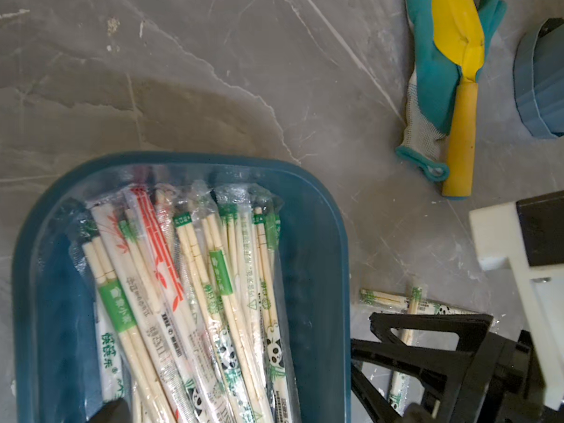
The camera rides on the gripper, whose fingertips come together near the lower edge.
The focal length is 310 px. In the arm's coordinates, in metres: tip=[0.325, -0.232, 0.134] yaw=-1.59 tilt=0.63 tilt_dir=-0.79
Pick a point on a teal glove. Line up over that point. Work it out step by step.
Teal glove: pixel (433, 68)
Where the gripper would land: (177, 329)
Error right in the image ≈ 0.234 m
Error up in the image ≈ 0.195 m
Image right, in the arm's axes = (cos(yaw), sin(yaw)) = (cos(-1.59), sin(-1.59)) = (-0.019, -1.000)
Image up, in the arm's axes = (-sin(yaw), cos(yaw)) = (1.000, -0.019)
Move = error right × image right + error up × image up = 0.234 × (-0.019, -1.000) + 0.195 × (1.000, -0.019) = (0.191, -0.238) m
Target = tip + move = (0.325, -0.232) + (0.191, -0.238) = (0.516, -0.470) m
Distance to move = √(0.191² + (-0.238)²) = 0.305 m
Lined up before the move (within 0.02 m)? 0.305 ≥ 0.02, so no
